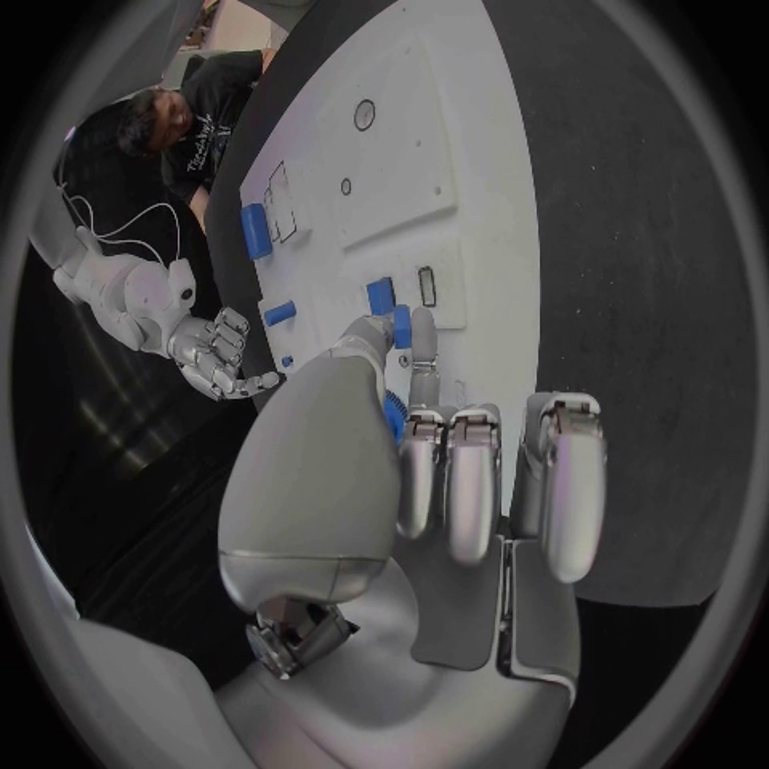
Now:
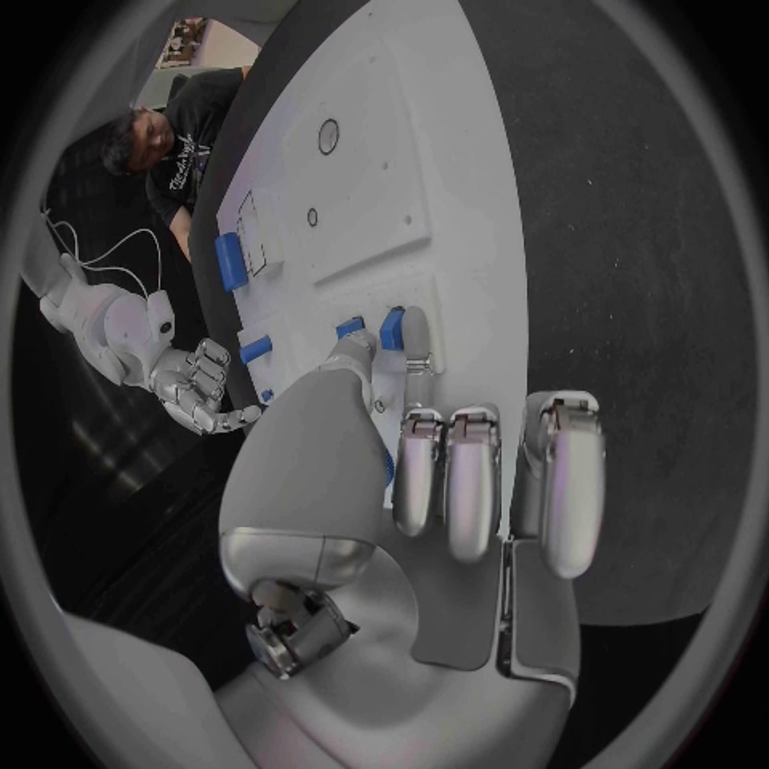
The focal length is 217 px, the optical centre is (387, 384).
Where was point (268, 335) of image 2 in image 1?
[292, 300]
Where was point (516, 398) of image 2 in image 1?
[530, 353]
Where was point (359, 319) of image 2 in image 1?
[388, 280]
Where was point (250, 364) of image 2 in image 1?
[271, 330]
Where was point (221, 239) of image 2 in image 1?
[247, 209]
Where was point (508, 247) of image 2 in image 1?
[524, 218]
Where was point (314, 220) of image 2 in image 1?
[348, 189]
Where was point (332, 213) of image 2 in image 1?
[366, 183]
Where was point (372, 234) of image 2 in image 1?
[404, 202]
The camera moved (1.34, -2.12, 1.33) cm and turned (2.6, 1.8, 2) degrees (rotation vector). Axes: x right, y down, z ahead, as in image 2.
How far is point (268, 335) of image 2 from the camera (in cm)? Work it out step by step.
Same point in image 1: (292, 300)
Lens distortion: too large to triangulate
Depth by eye ≈ 23.3 cm
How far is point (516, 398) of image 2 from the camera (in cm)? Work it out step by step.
Same point in image 1: (530, 353)
Lens distortion: too large to triangulate
Depth by eye ≈ 11.9 cm
